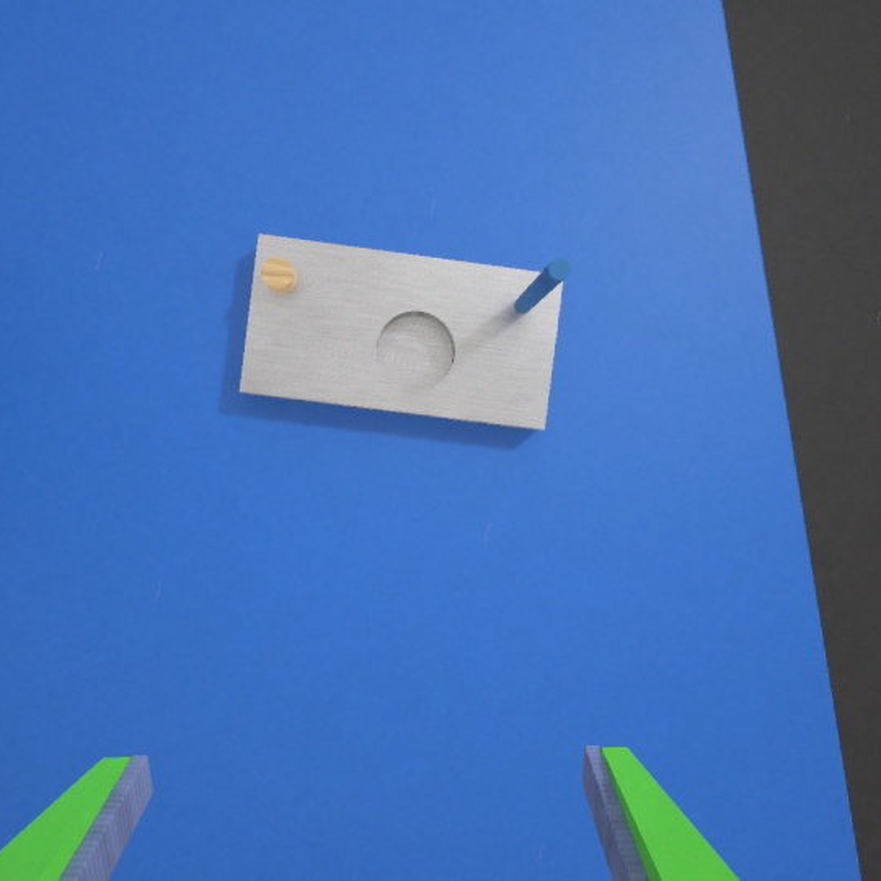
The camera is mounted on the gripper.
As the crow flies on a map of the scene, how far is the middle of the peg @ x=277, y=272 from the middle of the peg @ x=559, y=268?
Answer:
0.114 metres.
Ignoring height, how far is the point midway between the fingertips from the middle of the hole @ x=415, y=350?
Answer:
0.091 metres.
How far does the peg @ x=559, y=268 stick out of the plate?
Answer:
0.070 metres.
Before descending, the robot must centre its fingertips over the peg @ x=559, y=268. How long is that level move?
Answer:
0.129 metres.
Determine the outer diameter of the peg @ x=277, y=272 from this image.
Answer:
0.014 metres.
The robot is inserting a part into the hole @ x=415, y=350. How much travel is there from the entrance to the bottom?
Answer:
0.014 metres.
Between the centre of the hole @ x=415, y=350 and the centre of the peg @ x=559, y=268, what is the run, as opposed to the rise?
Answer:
0.055 metres.
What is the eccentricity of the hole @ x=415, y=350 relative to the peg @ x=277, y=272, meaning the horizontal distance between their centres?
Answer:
0.071 metres.
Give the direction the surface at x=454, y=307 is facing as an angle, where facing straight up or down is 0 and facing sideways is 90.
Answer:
0°.
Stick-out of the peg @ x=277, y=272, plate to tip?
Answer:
0.011 metres.
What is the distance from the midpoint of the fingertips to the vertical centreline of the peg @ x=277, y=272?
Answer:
0.132 metres.
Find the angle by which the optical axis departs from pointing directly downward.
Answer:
4°.
